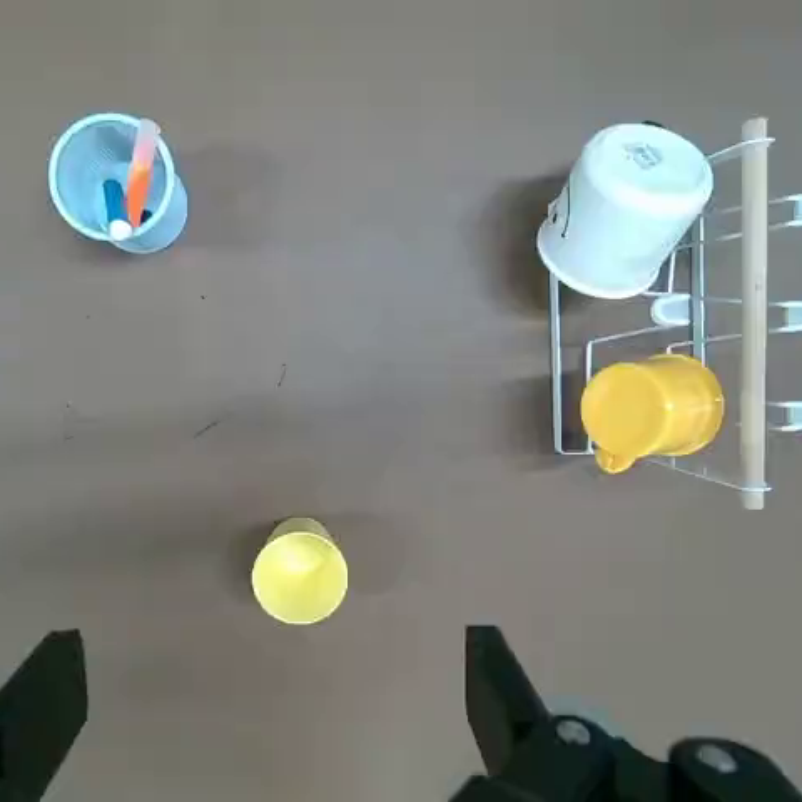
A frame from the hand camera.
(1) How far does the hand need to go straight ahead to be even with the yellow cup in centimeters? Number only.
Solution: 38.0
